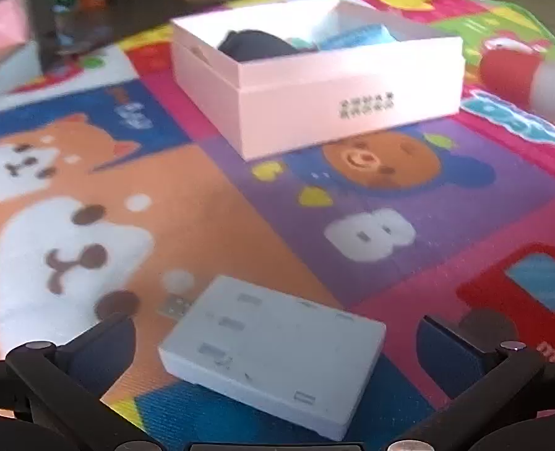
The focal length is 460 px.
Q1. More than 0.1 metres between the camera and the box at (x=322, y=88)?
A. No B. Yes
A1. B

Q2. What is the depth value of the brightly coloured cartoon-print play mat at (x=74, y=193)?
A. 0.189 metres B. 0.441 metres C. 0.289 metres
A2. C

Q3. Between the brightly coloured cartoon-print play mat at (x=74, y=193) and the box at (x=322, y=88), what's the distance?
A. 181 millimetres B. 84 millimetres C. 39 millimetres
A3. A

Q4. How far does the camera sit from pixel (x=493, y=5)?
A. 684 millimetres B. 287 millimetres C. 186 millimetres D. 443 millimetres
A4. A

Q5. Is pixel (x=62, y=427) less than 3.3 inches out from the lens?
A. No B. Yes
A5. B

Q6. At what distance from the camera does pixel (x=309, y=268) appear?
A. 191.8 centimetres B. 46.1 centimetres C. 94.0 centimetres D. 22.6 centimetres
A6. D

